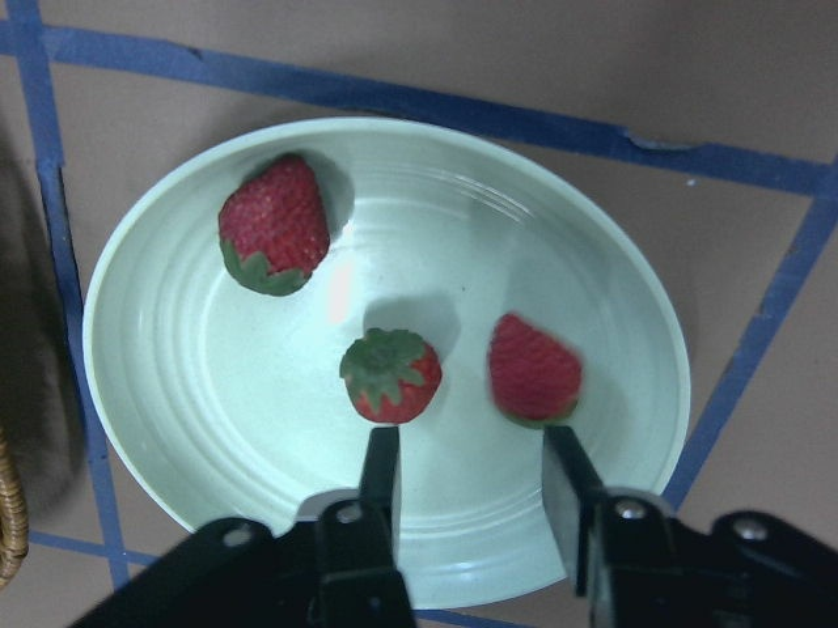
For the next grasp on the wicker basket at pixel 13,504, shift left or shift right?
Left
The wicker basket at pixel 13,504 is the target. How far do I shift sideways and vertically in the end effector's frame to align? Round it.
Left 0.17m and down 0.05m
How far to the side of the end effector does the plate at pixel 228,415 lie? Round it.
Left 0.09m
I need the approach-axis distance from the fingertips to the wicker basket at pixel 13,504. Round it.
0.05m
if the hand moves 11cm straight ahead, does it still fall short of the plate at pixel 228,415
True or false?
False
